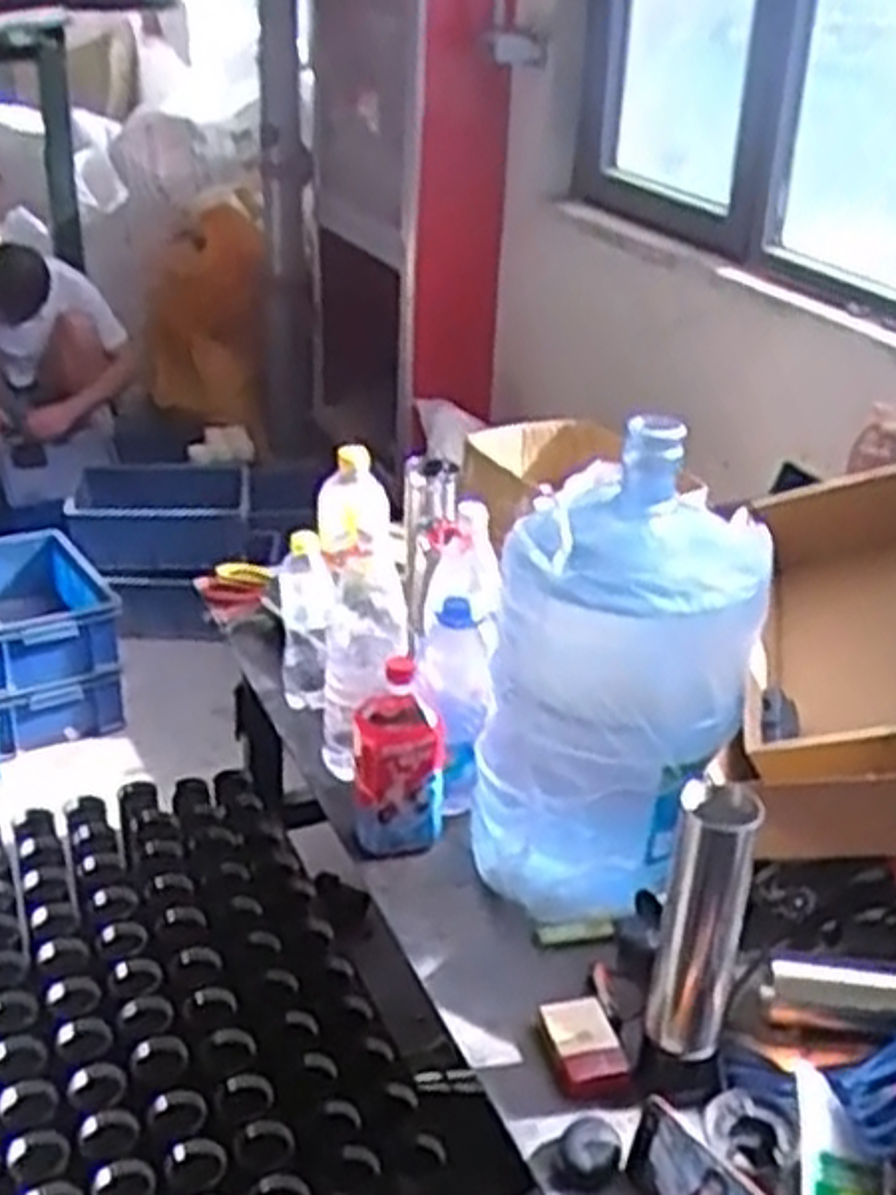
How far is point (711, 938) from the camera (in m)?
1.076
